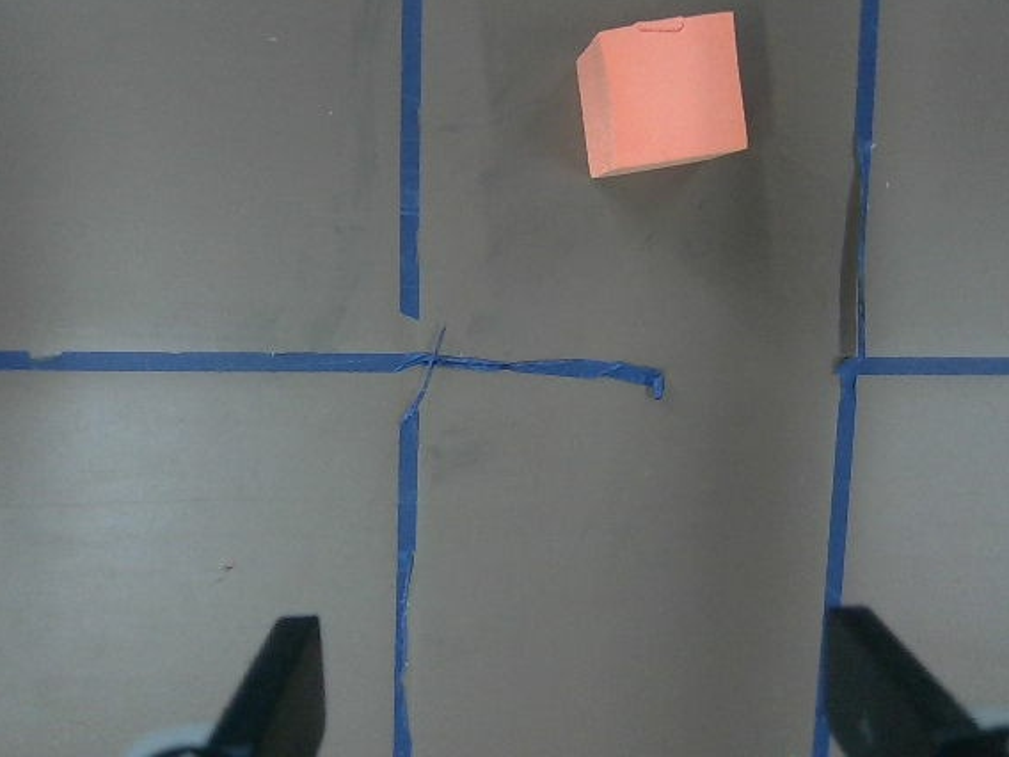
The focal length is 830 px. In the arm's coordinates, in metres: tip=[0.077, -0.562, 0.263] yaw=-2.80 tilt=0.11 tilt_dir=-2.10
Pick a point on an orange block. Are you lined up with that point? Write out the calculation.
Orange block: pixel (663, 100)
Where the gripper would land: (485, 421)
Gap right in the image ≈ 0.079 m
Gap up in the image ≈ 0.150 m
Image right, in the arm's axes = (cos(yaw), sin(yaw)) = (cos(-2.80), sin(-2.80)) = (-0.942, -0.335)
Image up, in the arm's axes = (-sin(yaw), cos(yaw)) = (0.335, -0.942)
Move = gap right × image right + gap up × image up = 0.079 × (-0.942, -0.335) + 0.150 × (0.335, -0.942) = (-0.024, -0.168) m
Goal = tip + move = (0.077, -0.562) + (-0.024, -0.168) = (0.053, -0.730) m
Length of the move = √((-0.024)² + (-0.168)²) = 0.170 m
Lined up (within 0.02 m)? 0.170 ≥ 0.02, so no
